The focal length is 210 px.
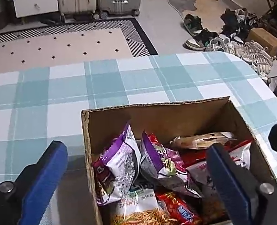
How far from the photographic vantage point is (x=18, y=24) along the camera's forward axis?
1.39m

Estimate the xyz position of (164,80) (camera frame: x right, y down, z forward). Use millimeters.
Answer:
(54, -67, 435)

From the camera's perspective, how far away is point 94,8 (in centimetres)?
143.9

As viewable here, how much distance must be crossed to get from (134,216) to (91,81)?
0.28 m

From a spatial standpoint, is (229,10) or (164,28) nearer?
(164,28)

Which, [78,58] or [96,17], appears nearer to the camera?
[78,58]

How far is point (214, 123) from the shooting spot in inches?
11.92

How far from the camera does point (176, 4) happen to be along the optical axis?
1.88m

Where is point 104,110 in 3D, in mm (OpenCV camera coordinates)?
(-39, -3, 240)

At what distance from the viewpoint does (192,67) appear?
47.4 cm

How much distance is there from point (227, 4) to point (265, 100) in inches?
84.68

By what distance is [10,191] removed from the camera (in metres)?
0.07

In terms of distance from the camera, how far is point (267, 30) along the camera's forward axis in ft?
4.57

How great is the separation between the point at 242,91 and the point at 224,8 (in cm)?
202.3

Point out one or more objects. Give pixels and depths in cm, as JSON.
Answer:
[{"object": "cardboard box", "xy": [170, 112], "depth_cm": 26.3}]

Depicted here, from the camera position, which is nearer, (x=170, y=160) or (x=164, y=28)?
(x=170, y=160)

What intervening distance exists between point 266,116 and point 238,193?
1.283 ft

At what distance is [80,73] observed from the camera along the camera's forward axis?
0.43 metres
